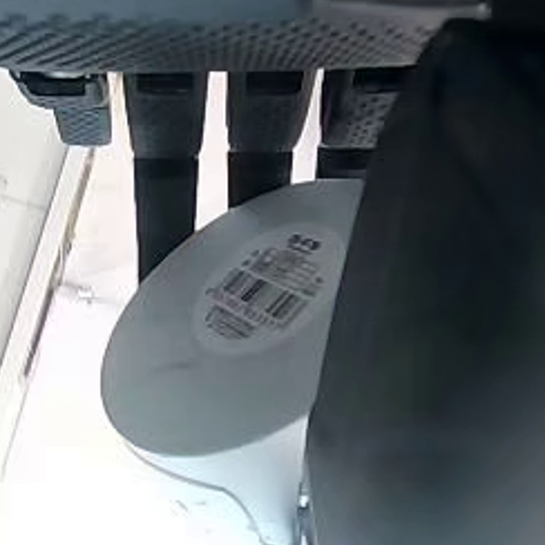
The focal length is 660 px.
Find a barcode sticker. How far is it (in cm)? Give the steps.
Location: (269, 289)
Opposite edges: (201, 342), (337, 238)
Apparent size = √((337 - 201)² + (342 - 238)²) = 171 px
Real size ≈ 3.0 cm
Depth = focal length × real size / apparent size = 660 × 3.0 / 171 = 11.6 cm
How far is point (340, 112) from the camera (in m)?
0.126
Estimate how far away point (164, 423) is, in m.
0.102
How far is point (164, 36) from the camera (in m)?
0.075
